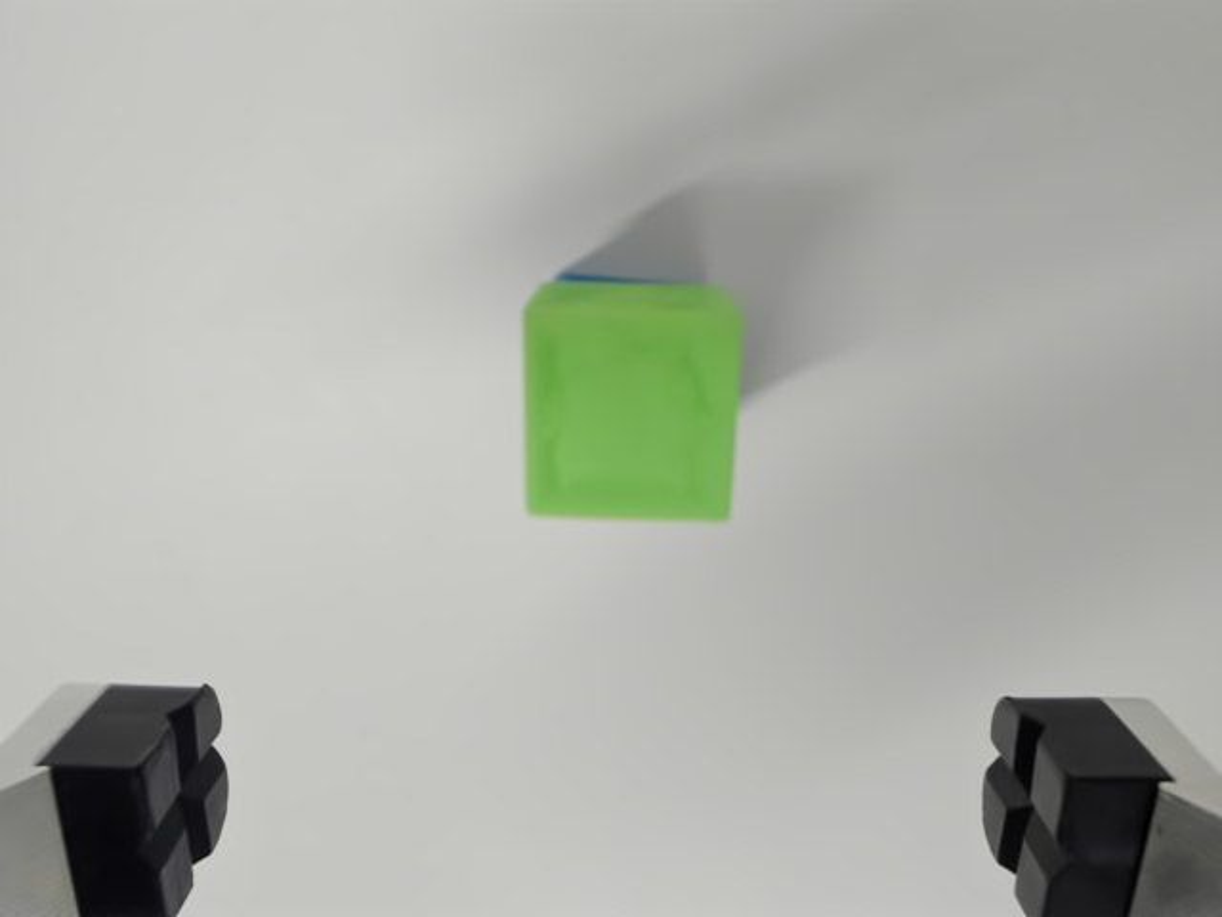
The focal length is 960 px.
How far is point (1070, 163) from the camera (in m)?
0.32
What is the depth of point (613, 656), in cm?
37.8
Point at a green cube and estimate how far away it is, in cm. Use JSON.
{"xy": [631, 362], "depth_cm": 23.5}
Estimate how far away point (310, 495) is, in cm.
35.9
